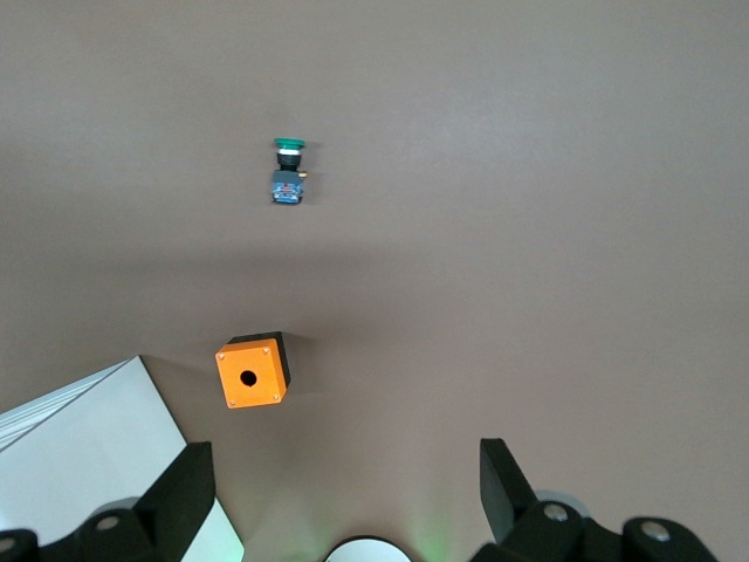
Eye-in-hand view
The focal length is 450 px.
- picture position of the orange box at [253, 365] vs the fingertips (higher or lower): higher
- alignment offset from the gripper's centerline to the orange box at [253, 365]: 0.14 metres left, 0.09 metres down
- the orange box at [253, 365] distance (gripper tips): 0.44 metres
